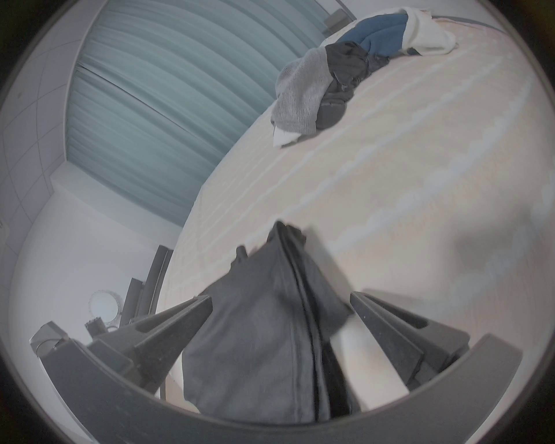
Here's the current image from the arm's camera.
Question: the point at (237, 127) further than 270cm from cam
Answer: no

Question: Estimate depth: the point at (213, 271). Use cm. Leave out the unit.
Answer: 29.0

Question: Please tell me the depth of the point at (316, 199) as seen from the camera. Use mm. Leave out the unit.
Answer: 172

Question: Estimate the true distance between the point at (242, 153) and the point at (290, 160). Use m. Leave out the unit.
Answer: 0.443

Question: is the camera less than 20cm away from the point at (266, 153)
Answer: no

